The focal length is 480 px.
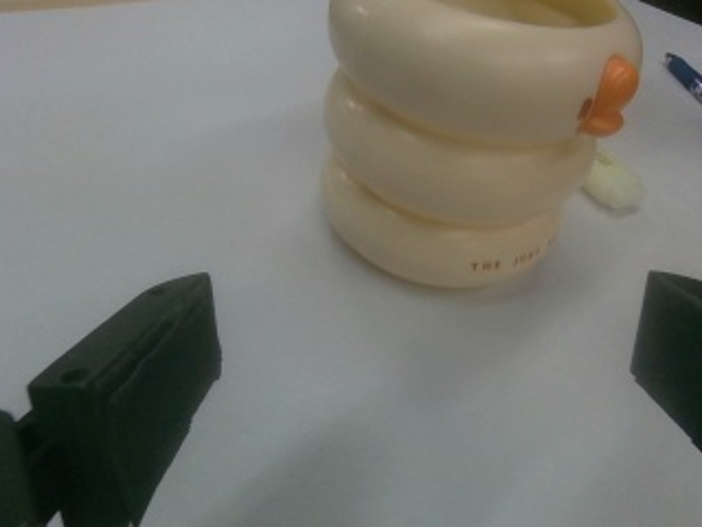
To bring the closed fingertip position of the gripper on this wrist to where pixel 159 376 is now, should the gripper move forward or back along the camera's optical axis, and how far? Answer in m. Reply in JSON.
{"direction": "back", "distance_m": 0.040}

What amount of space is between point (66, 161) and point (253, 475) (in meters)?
0.170

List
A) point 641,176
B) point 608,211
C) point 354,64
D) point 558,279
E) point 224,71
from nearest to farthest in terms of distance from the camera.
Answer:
1. point 354,64
2. point 558,279
3. point 608,211
4. point 641,176
5. point 224,71

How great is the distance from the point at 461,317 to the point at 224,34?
0.880ft

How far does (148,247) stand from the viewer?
0.192m

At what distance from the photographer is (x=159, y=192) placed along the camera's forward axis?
21.5 cm

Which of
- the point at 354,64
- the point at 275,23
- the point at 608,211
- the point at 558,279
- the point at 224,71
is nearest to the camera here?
the point at 354,64

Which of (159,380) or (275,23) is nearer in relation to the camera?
(159,380)

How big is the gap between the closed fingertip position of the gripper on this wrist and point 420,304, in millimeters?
73

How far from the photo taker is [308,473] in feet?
0.454

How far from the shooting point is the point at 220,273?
0.612 ft

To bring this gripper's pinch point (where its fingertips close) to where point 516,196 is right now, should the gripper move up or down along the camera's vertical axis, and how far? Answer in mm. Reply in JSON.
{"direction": "up", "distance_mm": 29}

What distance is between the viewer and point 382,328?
0.175 meters

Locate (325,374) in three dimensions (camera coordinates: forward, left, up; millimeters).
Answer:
(160, 8, -37)

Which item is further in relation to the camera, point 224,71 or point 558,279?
point 224,71

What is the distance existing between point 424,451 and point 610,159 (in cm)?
19.1

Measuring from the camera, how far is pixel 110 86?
27.1 centimetres

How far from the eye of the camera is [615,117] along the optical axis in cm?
13.2

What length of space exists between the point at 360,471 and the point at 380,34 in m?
0.125

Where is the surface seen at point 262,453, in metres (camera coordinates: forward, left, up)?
(0.141, 0.026, -0.056)

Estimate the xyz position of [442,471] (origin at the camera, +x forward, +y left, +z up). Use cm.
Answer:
(14.2, -2.8, -6.2)

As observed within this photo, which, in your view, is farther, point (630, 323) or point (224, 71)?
point (224, 71)

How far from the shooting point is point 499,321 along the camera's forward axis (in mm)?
182

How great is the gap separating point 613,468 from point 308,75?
26.7cm

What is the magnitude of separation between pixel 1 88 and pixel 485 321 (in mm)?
272

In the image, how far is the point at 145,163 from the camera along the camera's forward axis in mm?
228

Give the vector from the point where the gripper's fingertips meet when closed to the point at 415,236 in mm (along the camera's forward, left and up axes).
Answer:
(54, -6, 17)
